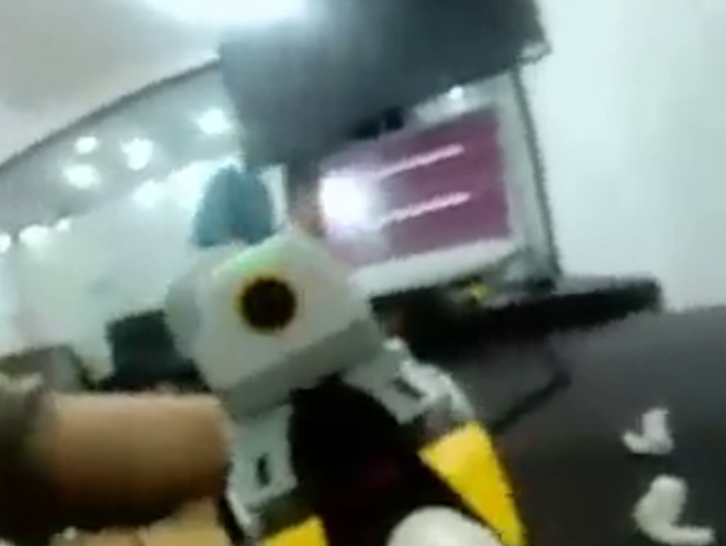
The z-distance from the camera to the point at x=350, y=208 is 94.4 cm.
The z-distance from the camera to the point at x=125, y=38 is 286.6 cm.
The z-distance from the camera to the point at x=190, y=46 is 287.4 cm.
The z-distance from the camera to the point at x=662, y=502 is 15.0 cm.
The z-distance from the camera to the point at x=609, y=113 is 137.7 cm.
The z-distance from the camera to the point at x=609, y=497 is 19.1 cm.
